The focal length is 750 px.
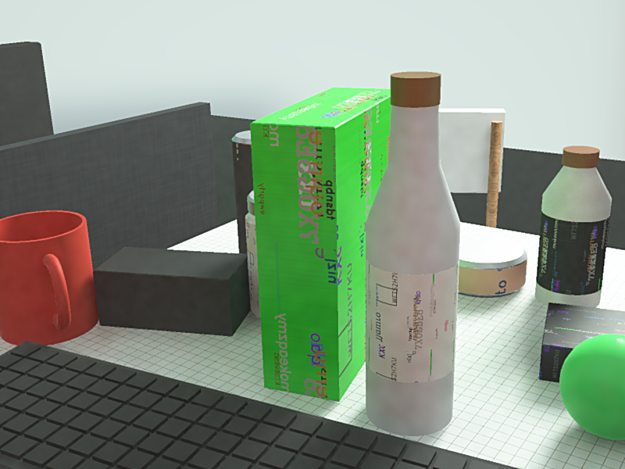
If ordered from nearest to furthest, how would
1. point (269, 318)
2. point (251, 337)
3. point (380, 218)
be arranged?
point (380, 218)
point (269, 318)
point (251, 337)

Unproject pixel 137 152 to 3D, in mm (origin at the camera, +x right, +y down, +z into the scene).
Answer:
(-232, -109, 995)

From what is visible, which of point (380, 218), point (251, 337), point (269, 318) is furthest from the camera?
point (251, 337)

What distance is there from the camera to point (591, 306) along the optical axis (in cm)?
66.9

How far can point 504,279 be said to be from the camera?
68.9 centimetres

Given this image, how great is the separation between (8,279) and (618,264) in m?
0.580

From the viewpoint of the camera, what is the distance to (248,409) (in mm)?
500

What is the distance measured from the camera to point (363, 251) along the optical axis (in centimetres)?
55.5

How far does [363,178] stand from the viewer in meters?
0.537

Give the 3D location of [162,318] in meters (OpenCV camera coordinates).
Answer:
(-0.128, 0.072, 0.645)

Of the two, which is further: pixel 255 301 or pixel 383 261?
pixel 255 301

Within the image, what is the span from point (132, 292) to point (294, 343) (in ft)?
0.594

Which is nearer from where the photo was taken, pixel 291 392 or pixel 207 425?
pixel 207 425

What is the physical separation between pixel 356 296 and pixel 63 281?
9.05 inches

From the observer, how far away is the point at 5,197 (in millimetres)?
845

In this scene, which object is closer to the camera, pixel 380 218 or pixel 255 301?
pixel 380 218

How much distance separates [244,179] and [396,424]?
0.344 metres

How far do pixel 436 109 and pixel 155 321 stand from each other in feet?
1.074

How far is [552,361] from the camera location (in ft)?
1.802

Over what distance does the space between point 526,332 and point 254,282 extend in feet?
0.769

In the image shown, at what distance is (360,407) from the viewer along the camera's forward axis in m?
0.529

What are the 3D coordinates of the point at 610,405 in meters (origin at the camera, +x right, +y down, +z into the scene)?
(0.180, 0.103, 0.455)

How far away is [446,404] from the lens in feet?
1.637
